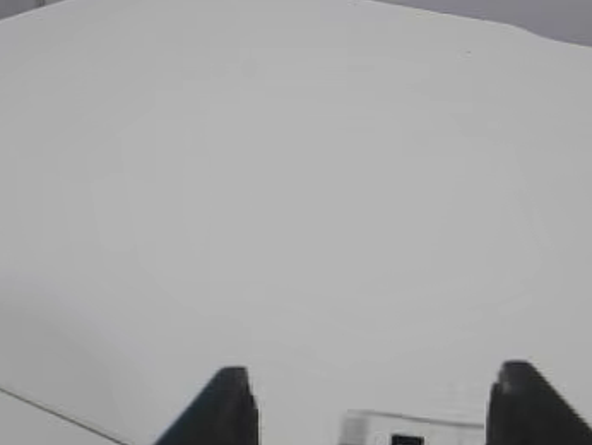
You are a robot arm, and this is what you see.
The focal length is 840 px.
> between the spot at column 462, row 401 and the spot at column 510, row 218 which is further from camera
Of the two, the spot at column 462, row 401 and the spot at column 510, row 218, the farther is the spot at column 510, row 218.
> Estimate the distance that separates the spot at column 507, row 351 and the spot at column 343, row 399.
Measured point to point, the spot at column 507, row 351 and the spot at column 343, row 399 are 3.1 in apart.
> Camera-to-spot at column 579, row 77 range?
The z-distance from the camera to the spot at column 579, row 77 is 26.3 in.
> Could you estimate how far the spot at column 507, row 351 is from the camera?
The spot at column 507, row 351 is at a depth of 14.4 in.
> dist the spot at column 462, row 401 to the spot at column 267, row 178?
Going straight from the spot at column 462, row 401 to the spot at column 267, row 178 covers 8.6 in.
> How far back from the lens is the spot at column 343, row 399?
From the viewpoint of this photo, the spot at column 343, row 399 is 13.5 in away.
